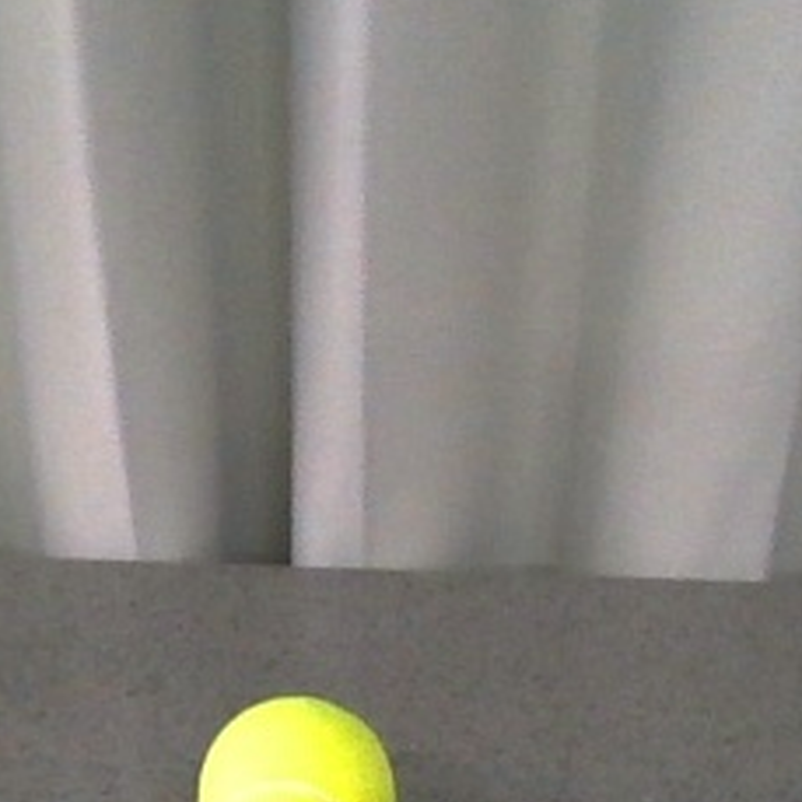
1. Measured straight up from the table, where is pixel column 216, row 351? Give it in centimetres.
11.0 centimeters
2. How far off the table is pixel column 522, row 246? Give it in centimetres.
16.6 centimeters
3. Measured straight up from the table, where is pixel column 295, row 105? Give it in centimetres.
22.6 centimeters
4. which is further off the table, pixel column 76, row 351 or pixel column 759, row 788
pixel column 76, row 351
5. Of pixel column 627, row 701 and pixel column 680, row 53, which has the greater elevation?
pixel column 680, row 53
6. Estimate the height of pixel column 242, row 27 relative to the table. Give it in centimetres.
25.6 centimeters
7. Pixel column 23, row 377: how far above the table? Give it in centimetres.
9.5 centimeters
